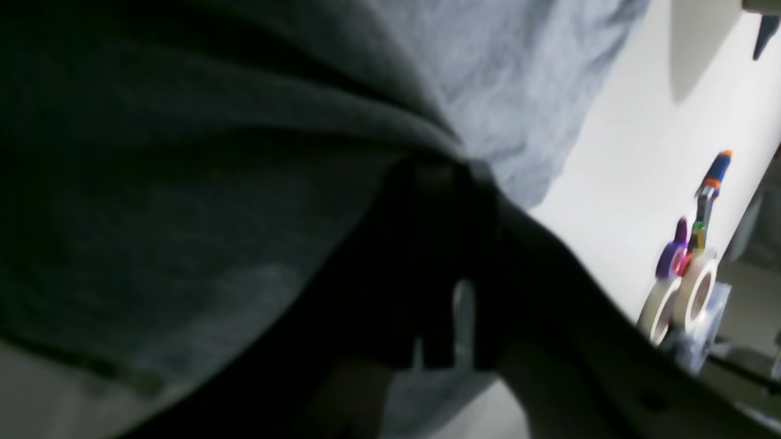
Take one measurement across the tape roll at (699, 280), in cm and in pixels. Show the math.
Physical span: about 12.5 cm
Edge pixels: (680, 328), (709, 251)
Apparent span = sqrt((709 - 680)^2 + (328 - 251)^2) = 82 px
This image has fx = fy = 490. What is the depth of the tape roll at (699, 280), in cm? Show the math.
Depth = focal length * physical span / apparent span = 490 * 12.5 / 82 = 74.7 cm
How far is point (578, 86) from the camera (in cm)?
28.1
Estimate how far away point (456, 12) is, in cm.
19.6
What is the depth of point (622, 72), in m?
0.359
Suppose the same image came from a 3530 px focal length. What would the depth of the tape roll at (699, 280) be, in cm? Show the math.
Depth = focal length * physical span / apparent span = 3530 * 12.5 / 82 = 538.1 cm
